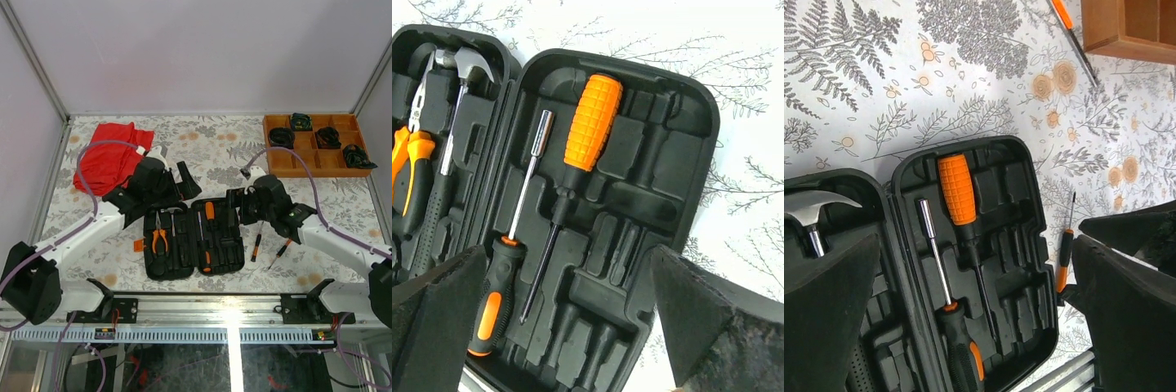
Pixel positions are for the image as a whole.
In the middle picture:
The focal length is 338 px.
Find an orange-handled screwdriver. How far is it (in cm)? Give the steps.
Location: (592, 120)
Edge pixels: (520, 323), (608, 76)
Size in pixels = sqrt((608 - 520)^2 + (323 - 76)^2) = 262 px
Actual size: about 18.4 cm
Depth = focal length * actual size / size in pixels = 338 * 18.4 / 262 = 23.7 cm
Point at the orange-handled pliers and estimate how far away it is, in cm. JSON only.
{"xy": [419, 149], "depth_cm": 30.0}
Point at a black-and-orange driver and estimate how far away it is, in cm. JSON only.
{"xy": [490, 296], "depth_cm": 25.8}
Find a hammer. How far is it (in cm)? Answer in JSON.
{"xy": [467, 64], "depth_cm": 27.4}
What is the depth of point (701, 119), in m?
0.202
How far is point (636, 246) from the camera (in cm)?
21.7
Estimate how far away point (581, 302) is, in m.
0.248
